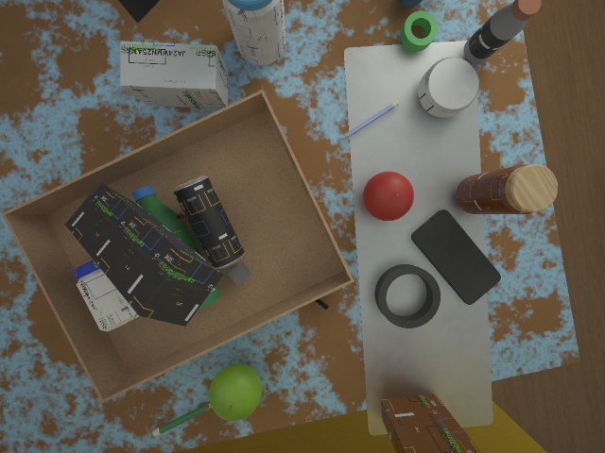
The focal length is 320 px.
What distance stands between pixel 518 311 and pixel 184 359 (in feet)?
1.793

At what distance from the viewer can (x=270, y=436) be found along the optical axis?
94.8 cm

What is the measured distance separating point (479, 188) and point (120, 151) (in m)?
0.555

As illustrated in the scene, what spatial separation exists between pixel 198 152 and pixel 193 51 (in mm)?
145

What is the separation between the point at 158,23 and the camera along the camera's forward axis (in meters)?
0.507

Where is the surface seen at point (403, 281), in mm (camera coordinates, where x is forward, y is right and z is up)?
(533, 169, -93)

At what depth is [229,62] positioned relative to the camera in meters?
0.512

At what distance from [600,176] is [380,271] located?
1.527 metres

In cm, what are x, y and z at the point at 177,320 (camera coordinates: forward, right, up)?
(33.6, -13.2, -9.9)

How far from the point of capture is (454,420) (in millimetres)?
472

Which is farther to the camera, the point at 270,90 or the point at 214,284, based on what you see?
the point at 270,90

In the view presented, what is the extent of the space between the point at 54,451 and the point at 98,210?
0.450m

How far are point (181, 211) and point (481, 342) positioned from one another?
1.796 feet

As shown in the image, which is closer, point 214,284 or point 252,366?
point 214,284

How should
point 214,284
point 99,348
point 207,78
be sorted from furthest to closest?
point 99,348
point 207,78
point 214,284

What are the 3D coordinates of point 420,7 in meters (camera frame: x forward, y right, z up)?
(0.517, 0.191, 0.357)

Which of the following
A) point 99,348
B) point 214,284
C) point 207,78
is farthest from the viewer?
point 99,348

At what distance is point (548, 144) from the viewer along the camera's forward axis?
141.0cm

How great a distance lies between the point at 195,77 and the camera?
433 millimetres

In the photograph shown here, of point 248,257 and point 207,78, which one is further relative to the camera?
point 248,257

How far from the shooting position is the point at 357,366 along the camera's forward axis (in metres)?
0.538

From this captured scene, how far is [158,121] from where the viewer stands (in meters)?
0.513

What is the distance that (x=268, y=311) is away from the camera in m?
0.496
